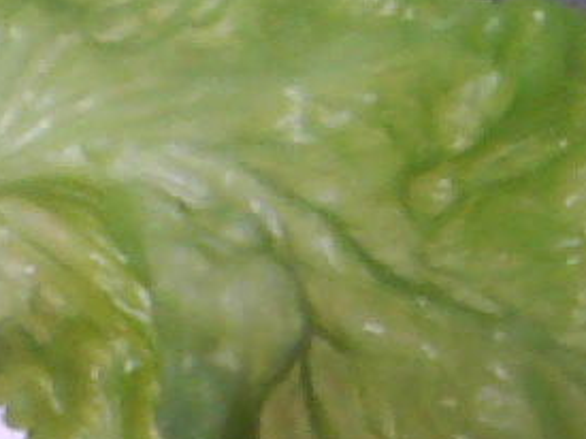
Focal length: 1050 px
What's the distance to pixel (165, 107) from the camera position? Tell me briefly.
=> The camera is separated from pixel (165, 107) by 129 mm.
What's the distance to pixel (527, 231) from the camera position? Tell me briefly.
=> The camera is separated from pixel (527, 231) by 142 mm.
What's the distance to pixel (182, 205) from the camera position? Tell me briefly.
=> The camera is separated from pixel (182, 205) by 123 mm.
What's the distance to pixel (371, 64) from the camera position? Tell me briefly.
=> The camera is separated from pixel (371, 64) by 135 mm.
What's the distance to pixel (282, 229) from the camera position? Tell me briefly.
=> The camera is separated from pixel (282, 229) by 124 mm.
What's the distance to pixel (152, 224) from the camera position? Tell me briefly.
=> The camera is separated from pixel (152, 224) by 121 mm.
